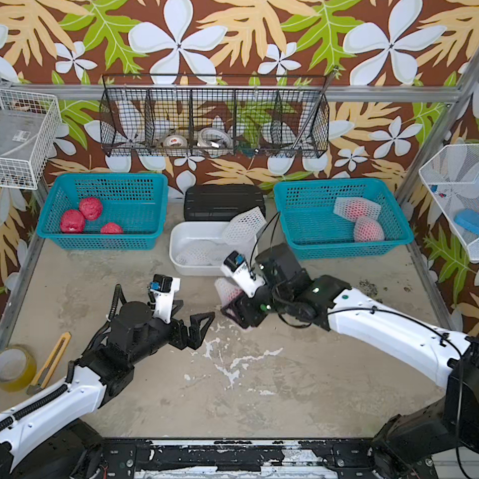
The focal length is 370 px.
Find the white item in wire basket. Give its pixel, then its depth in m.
(210, 137), 1.012 m
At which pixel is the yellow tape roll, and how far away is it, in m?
(13, 368), 0.879 m
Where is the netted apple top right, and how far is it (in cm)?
(354, 209), 113.3 cm
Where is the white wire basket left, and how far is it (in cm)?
(0, 137), 87.1 cm
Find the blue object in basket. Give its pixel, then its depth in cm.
(467, 220), 80.7 cm
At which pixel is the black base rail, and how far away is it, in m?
(174, 457), 0.766 m
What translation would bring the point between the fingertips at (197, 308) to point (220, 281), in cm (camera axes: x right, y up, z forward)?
5.1, 5.9, 2.1
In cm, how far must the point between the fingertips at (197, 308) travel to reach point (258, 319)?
14.4
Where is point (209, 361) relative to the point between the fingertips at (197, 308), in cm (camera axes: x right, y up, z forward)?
2.6, -14.4, 8.2
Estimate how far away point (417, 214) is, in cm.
118.7
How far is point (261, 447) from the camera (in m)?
0.78
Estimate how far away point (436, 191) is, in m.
0.91
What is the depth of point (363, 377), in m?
0.87
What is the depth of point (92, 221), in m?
1.17
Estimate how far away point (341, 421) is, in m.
0.82
